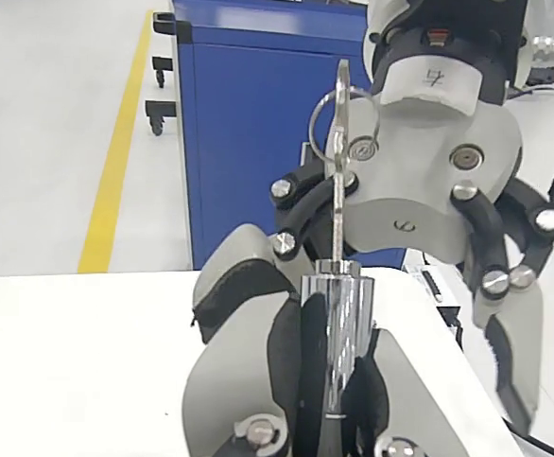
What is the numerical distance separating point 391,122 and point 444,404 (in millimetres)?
364

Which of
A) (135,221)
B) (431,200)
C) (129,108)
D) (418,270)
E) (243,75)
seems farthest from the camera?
(129,108)

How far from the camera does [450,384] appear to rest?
46.4 centimetres

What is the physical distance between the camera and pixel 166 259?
1.717 meters

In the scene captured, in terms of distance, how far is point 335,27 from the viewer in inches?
45.26

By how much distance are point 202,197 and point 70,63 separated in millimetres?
3024

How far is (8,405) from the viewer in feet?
1.374

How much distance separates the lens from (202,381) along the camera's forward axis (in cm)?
8.4

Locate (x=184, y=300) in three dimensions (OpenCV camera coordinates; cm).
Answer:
(-11.3, 8.8, 56.7)

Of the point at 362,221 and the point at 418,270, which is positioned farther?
the point at 418,270

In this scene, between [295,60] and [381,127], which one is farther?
[295,60]

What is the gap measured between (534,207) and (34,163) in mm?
2478

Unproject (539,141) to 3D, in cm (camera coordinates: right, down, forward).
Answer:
(193.0, -66.2, 334.1)

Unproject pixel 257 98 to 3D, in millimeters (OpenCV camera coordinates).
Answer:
(-38, -272, 1069)

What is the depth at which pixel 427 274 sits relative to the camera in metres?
1.623

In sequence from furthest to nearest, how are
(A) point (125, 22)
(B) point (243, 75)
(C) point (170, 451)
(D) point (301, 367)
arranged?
(A) point (125, 22) > (B) point (243, 75) > (C) point (170, 451) > (D) point (301, 367)

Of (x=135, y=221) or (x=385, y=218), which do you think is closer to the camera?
(x=385, y=218)

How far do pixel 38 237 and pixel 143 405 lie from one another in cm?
154.6

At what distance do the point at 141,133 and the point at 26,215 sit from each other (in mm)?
920

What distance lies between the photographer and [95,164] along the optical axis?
2.330m

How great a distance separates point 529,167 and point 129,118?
2.470 metres

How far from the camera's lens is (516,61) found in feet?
0.627

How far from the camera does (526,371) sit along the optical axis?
0.427ft
